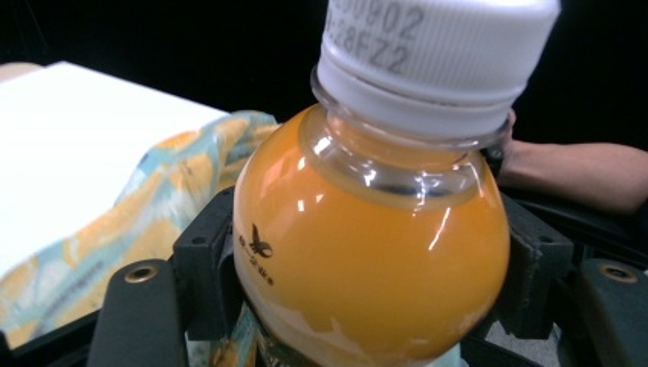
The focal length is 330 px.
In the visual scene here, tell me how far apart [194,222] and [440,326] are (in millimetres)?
58

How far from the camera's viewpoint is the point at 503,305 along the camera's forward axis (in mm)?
80

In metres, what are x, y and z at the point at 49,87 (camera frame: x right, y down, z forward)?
(-0.351, -0.122, 0.421)

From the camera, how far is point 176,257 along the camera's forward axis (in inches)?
2.80

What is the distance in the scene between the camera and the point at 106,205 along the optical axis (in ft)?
0.975

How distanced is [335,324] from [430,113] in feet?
0.132

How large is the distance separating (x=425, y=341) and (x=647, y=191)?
1.501ft

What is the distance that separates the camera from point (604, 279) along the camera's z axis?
0.204 ft

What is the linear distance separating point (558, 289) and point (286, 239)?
58 mm

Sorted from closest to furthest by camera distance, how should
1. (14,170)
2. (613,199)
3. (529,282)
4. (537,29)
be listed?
(537,29)
(529,282)
(14,170)
(613,199)

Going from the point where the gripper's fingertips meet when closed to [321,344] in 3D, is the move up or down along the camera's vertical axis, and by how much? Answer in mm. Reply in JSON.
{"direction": "down", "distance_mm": 24}

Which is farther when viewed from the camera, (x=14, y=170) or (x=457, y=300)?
(x=14, y=170)

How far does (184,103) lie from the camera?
1.540 feet

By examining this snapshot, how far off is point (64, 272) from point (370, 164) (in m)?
0.142

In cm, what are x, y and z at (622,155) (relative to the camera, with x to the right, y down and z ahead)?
(34.4, -3.3, 37.9)

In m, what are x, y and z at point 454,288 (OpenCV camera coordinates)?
(0.024, 0.019, 0.060)

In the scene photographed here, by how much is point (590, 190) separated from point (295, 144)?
0.432 metres

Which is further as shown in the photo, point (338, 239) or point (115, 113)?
point (115, 113)

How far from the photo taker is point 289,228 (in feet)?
0.199

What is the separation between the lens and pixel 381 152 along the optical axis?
0.186 feet

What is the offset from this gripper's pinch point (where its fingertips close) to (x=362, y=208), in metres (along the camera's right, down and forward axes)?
(-0.003, -0.003, -0.056)

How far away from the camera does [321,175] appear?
0.060 meters

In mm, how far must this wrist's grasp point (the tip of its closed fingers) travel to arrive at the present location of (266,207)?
54

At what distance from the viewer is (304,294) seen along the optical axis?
0.197ft

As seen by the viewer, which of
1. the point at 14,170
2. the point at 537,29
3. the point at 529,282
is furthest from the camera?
the point at 14,170

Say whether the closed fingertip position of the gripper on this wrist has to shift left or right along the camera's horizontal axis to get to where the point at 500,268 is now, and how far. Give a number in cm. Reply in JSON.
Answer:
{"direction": "right", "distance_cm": 2.6}

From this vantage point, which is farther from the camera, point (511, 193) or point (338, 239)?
point (511, 193)
